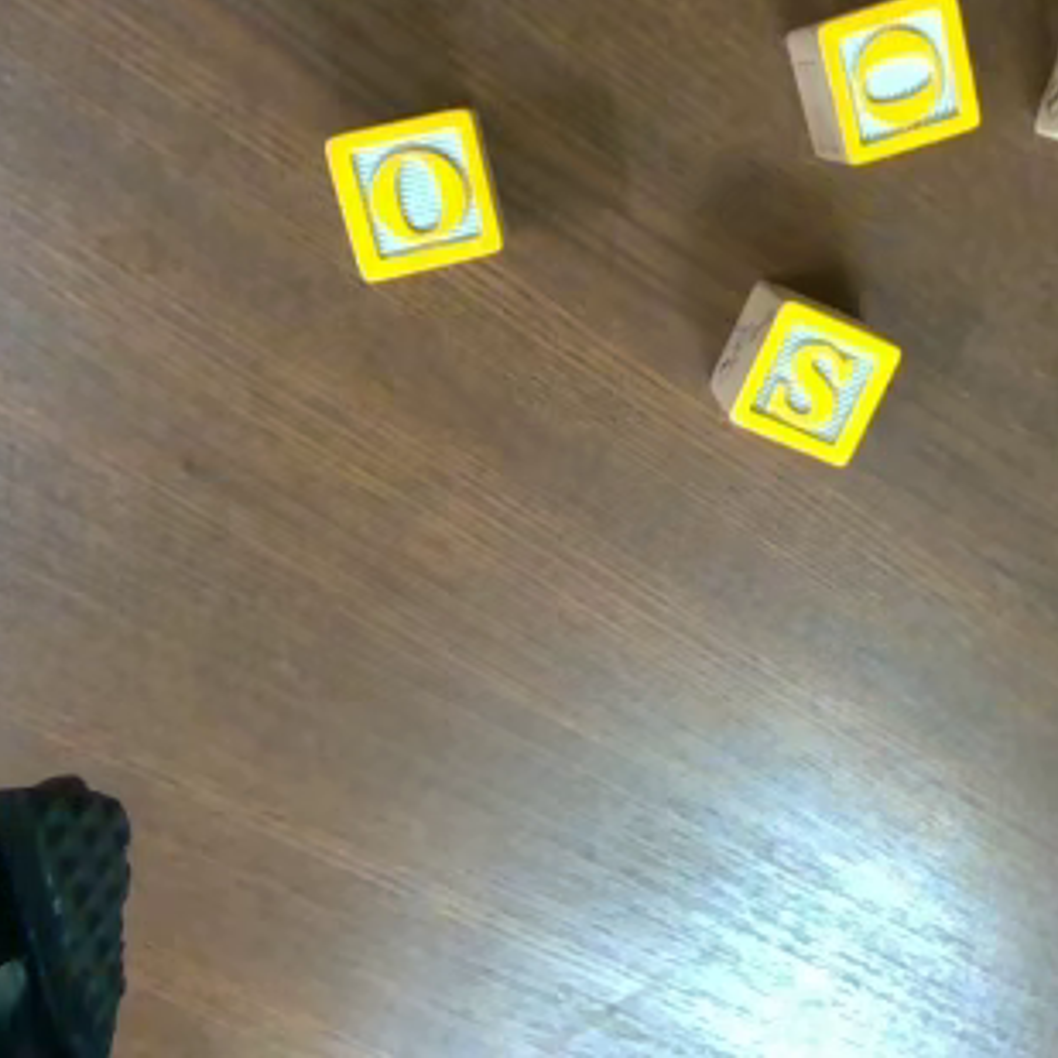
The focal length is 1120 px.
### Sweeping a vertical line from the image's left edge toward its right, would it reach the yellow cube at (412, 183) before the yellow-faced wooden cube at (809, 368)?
Yes.

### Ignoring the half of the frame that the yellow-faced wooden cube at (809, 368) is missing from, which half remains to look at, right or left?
Right.

